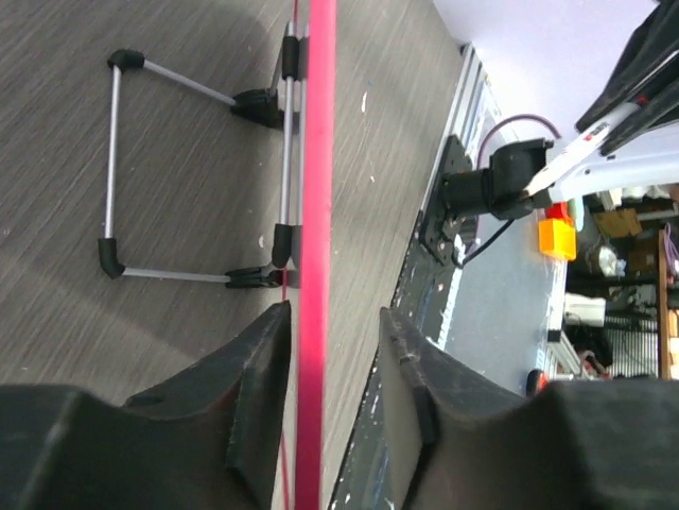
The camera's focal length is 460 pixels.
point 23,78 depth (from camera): 0.269 meters.
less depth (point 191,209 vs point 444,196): Point 191,209.
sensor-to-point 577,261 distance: 3.325 meters.
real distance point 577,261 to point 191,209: 3.507 meters.
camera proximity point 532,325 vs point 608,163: Point 608,163.
